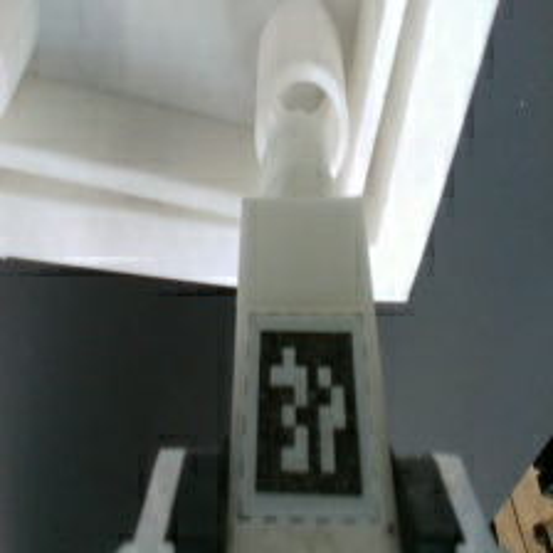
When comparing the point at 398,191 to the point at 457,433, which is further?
the point at 457,433

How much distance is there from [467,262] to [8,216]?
0.212 metres

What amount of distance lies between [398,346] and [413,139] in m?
0.112

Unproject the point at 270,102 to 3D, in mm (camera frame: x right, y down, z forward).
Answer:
(-3, -32, 130)

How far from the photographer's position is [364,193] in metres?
0.153

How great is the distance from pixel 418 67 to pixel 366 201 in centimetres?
3.6

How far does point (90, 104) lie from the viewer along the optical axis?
0.517 feet

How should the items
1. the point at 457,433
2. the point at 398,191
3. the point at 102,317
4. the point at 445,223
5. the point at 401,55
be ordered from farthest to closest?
the point at 457,433 > the point at 102,317 > the point at 445,223 > the point at 398,191 > the point at 401,55

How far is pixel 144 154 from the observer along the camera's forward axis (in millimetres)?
151

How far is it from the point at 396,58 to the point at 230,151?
0.067 m

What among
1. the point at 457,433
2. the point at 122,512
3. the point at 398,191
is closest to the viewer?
the point at 398,191

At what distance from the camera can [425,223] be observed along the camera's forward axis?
15.3cm

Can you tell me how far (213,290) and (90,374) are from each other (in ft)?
0.314

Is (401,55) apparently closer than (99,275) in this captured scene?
Yes

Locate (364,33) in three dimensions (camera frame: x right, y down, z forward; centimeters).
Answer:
(3.0, -4.8, 14.0)

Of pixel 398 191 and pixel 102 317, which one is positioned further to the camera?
pixel 102 317

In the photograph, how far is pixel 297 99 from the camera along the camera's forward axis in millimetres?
159

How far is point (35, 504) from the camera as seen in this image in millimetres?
328

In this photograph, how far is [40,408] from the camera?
0.266 m

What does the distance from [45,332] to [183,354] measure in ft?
0.265

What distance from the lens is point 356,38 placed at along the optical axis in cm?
14.7

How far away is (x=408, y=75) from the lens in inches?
5.03

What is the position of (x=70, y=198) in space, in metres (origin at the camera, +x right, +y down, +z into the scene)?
(-0.082, -0.016, 0.153)
